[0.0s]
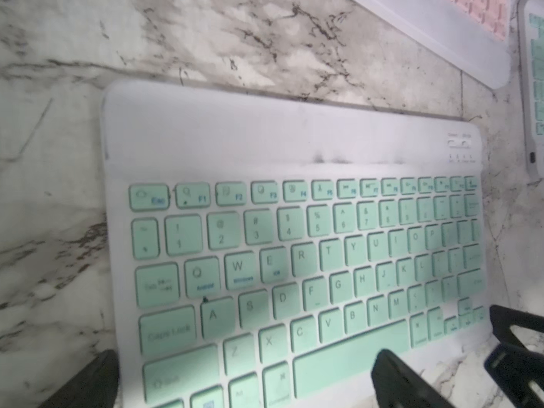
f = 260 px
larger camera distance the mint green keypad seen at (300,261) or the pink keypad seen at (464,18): The pink keypad.
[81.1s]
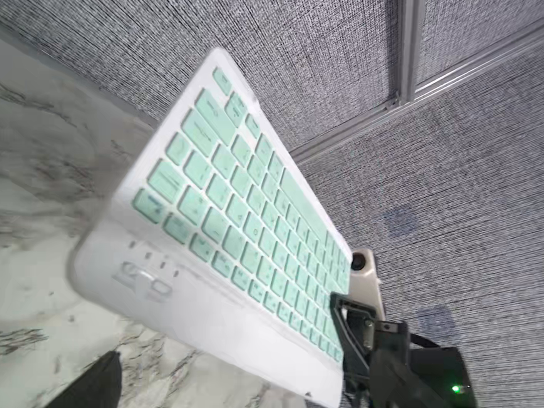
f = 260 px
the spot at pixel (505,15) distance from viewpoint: 23.0 inches.
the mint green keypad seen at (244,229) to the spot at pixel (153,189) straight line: 2.5 inches.
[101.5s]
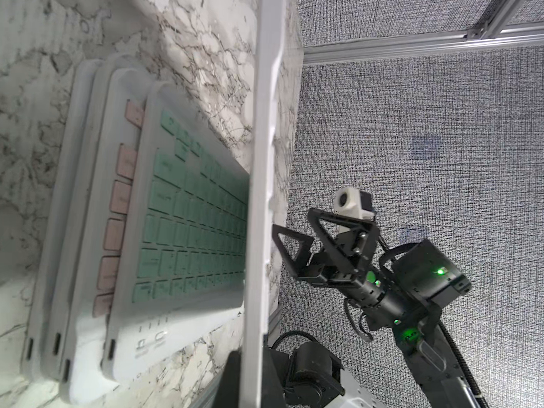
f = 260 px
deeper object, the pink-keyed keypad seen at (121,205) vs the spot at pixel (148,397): The spot at pixel (148,397).
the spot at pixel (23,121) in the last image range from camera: 3.8 inches.
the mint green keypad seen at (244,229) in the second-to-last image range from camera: 6.1 inches.
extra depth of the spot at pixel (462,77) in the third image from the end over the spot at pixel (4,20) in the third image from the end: 5.1 inches.
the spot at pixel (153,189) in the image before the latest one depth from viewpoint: 4.3 inches.
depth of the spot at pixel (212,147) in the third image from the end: 4.1 inches.
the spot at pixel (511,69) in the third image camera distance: 29.3 inches.
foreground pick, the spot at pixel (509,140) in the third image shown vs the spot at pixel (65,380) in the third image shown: The spot at pixel (65,380) in the third image shown.
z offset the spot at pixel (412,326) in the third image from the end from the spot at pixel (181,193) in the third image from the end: 2.6 inches.
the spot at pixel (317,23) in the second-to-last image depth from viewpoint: 18.7 inches.
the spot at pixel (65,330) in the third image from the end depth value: 3.0 inches.
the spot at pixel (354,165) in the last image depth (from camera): 31.1 inches.
